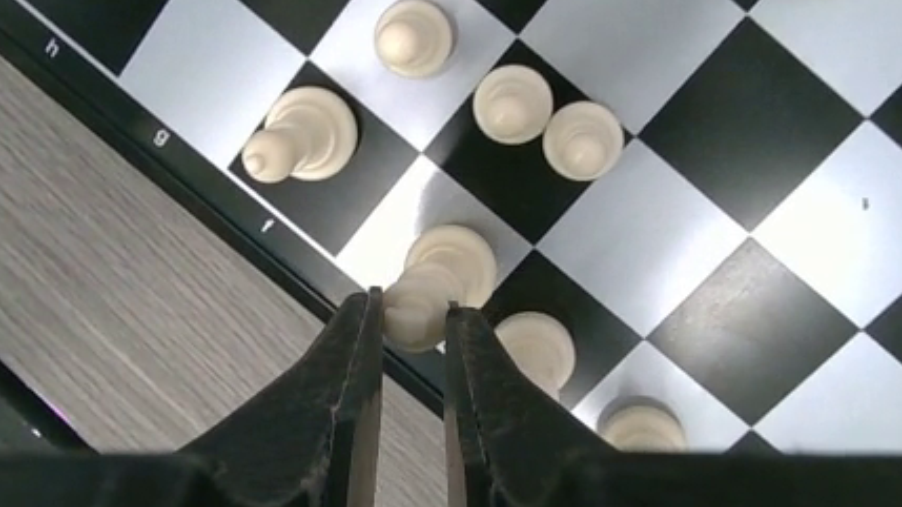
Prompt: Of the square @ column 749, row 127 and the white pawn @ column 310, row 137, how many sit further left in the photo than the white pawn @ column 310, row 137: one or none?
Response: none

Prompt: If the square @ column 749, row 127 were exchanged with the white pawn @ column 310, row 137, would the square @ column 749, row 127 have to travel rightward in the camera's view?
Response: no

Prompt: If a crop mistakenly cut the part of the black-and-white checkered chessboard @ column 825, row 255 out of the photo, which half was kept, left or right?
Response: left

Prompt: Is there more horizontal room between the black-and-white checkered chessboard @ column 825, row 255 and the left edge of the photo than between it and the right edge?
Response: yes

